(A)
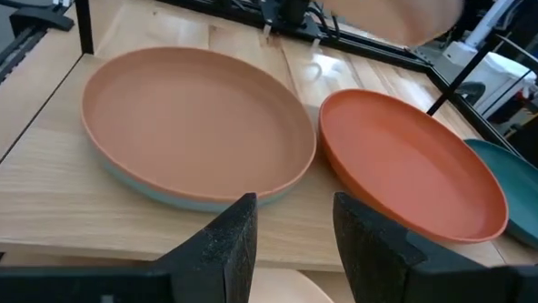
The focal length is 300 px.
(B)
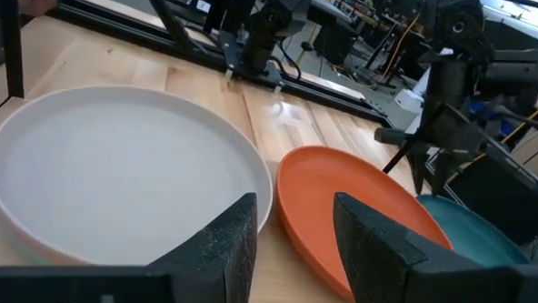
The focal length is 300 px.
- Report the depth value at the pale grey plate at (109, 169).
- about 23.0 cm
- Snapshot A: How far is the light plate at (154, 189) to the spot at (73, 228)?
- about 5.0 cm
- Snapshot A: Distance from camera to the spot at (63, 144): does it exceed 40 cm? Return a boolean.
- false
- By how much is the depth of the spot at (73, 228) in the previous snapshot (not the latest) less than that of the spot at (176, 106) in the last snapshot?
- 12.5 cm
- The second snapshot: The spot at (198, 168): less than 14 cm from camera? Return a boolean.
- false
